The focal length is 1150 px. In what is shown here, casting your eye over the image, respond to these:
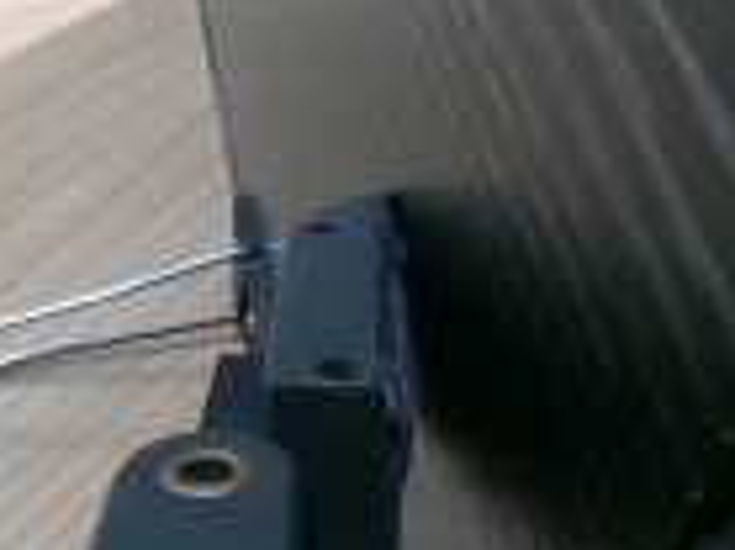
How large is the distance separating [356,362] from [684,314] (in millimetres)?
30

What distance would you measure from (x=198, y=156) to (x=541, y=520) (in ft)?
0.809

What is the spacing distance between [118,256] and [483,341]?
20.5 centimetres

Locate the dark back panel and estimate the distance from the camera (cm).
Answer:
[642, 44], 6.7 cm

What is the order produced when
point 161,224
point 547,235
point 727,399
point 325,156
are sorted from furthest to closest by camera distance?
point 161,224 > point 325,156 > point 547,235 > point 727,399

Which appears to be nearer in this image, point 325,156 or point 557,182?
point 557,182

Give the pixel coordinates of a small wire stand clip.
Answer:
(97, 325)

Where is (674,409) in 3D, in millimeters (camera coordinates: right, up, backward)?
(18, -8, -66)

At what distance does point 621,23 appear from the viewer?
69 millimetres

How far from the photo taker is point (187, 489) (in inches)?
2.91

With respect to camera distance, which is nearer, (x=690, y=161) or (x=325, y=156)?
(x=690, y=161)

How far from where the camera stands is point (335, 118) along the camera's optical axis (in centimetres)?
17.4

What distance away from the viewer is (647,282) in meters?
0.068

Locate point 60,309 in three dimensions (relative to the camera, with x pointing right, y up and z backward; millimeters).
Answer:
(-72, -8, -273)

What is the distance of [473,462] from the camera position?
0.104m

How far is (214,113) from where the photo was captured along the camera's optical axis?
1.100ft

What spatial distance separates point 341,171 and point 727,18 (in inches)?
4.72

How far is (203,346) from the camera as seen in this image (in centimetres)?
27.8

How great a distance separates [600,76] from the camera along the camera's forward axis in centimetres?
7.3
